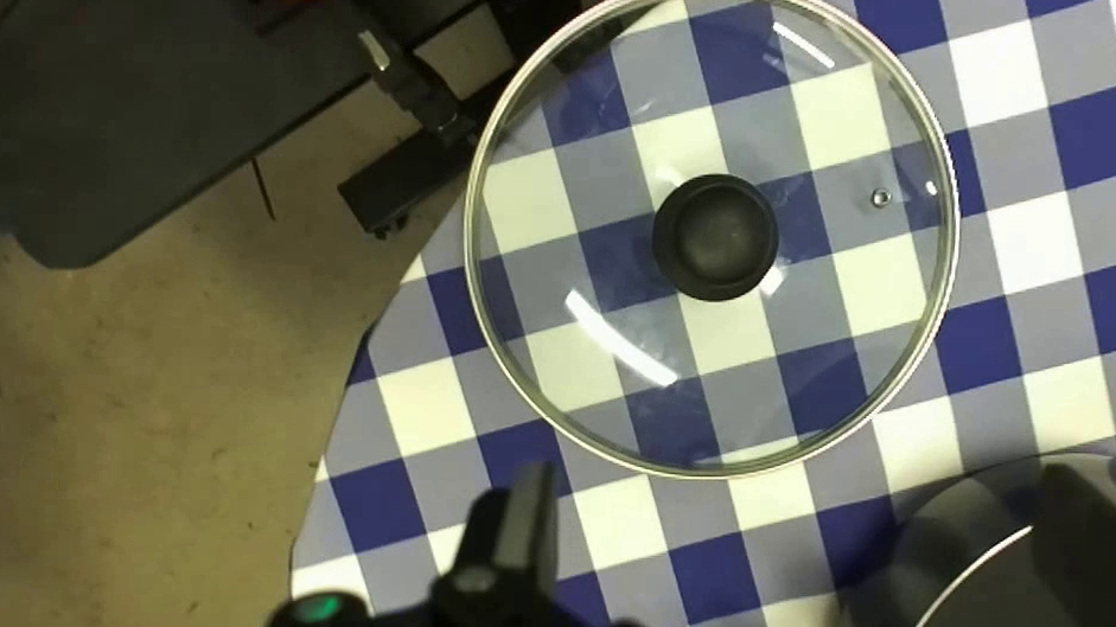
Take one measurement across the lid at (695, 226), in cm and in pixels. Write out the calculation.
True size ≈ 25.1 cm
Edges: (465, 226), (956, 226)
Size in the image = 956 − 465 = 491 px
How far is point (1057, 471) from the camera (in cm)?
15.3
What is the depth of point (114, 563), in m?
1.28
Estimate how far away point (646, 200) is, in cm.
44.9
